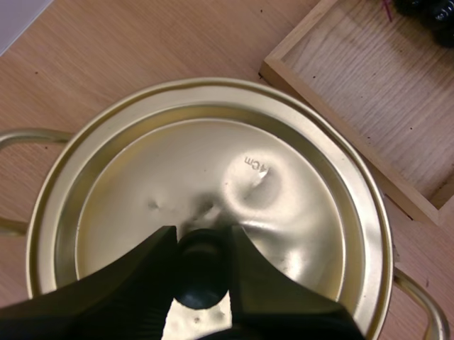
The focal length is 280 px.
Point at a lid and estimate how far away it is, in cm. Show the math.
Location: (189, 154)
Opposite edges: (48, 177), (385, 218)
Size in the image = √((385 − 48)² + (218 − 177)²) = 339 px
Actual size ≈ 16.0 cm
Depth = focal length × actual size / size in the image = 280 × 16.0 / 339 = 13.2 cm
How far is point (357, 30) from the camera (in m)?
0.20
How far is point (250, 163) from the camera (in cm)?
13.5
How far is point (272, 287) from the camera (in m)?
0.07
